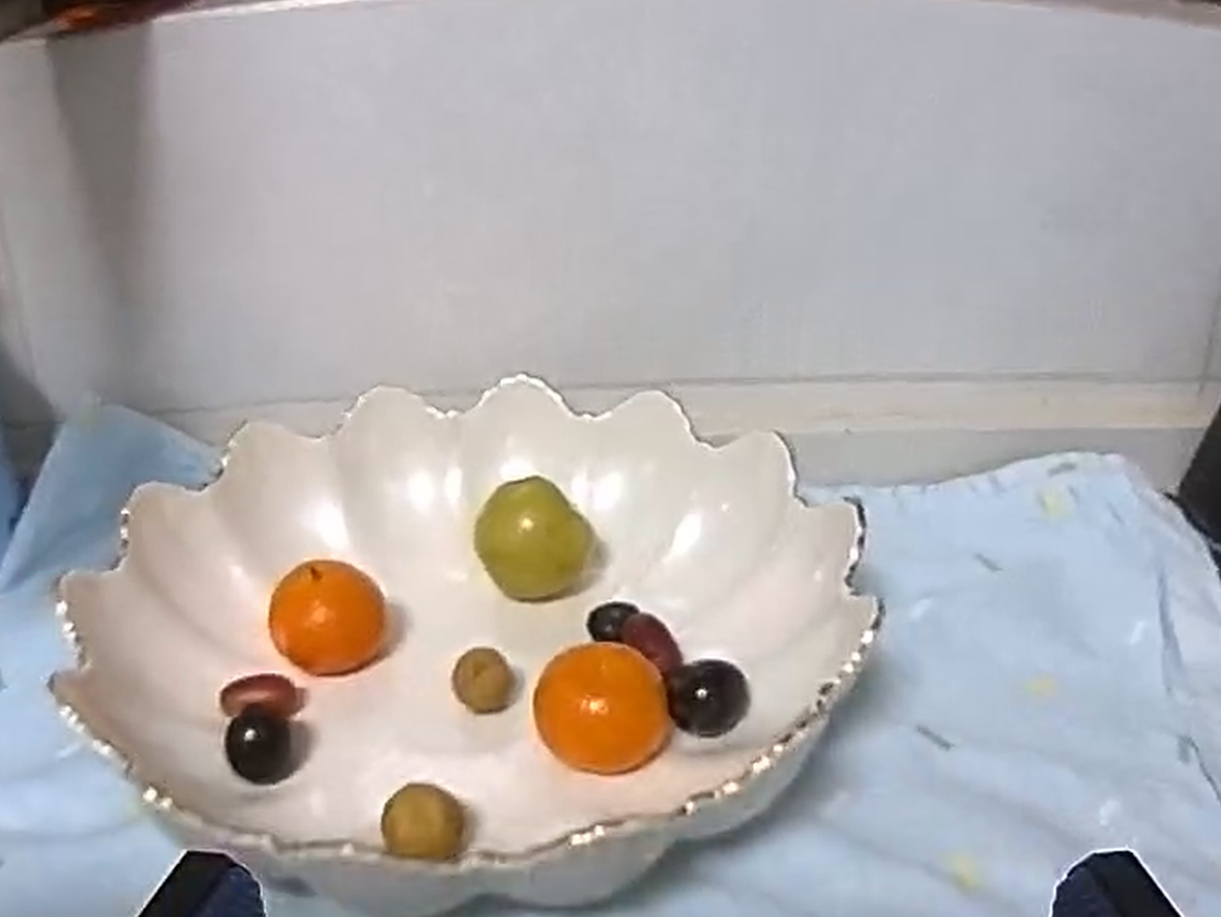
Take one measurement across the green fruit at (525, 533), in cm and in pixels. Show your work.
Physical size ≈ 5.0 cm
Endpoints: (493, 493), (571, 590)
Size in pixels = √((571 − 493)² + (590 − 493)²) = 124 px
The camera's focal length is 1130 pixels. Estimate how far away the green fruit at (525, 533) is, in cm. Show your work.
Depth = focal length × physical size ÷ size in pixels = 1130 × 5.0 ÷ 124 = 45.6 cm
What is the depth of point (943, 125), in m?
0.468
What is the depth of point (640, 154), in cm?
46.6
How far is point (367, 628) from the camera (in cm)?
41.7
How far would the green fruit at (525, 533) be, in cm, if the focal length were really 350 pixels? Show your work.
Depth = focal length × physical size ÷ size in pixels = 350 × 5.0 ÷ 124 = 14.1 cm
